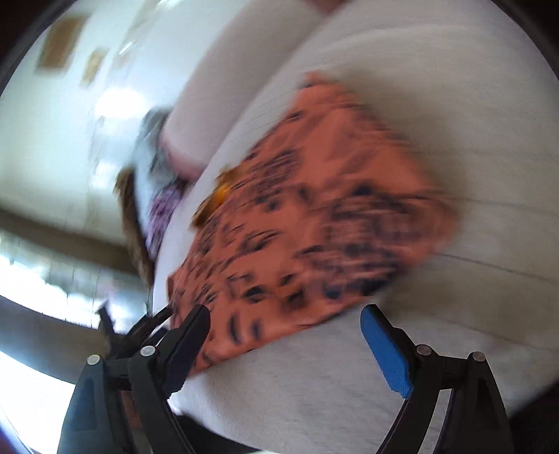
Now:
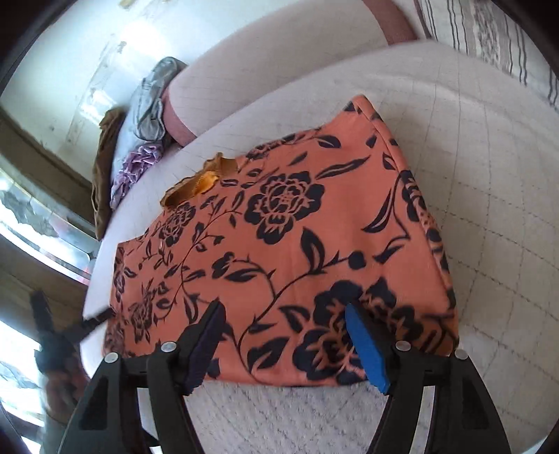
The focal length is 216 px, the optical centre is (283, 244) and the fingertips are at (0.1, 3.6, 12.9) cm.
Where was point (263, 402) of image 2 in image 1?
[304, 351]
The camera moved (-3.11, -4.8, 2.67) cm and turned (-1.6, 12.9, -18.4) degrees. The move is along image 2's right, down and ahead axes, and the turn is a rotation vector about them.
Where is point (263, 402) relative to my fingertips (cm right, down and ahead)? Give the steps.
Match in image 1: (304, 351)
Lens distortion: too large to triangulate
Estimated depth ≈ 14.6 cm
Right of the camera ≈ -1.7 cm
Down from the camera ≈ 13.4 cm
Offset = (right, down, depth) - fingertips = (-1.7, 13.4, 14.6) - (0.1, 3.6, 12.9) = (-1.8, 9.8, 1.7) cm
Is that point where the fingertips would close? no
